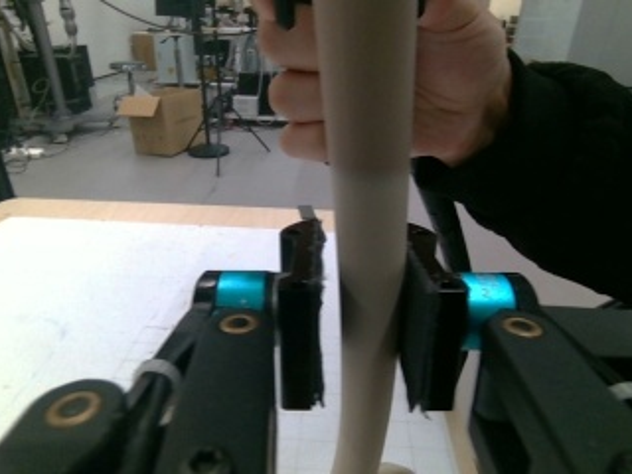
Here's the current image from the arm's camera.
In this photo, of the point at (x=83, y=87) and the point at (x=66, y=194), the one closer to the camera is the point at (x=66, y=194).
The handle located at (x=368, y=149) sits 0.072m from the camera.
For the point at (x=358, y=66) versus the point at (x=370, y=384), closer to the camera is the point at (x=358, y=66).
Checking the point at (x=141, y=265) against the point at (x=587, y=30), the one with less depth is the point at (x=141, y=265).
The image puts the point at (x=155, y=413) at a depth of 0.060m.
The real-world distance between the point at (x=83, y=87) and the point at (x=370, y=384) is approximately 4.100m.
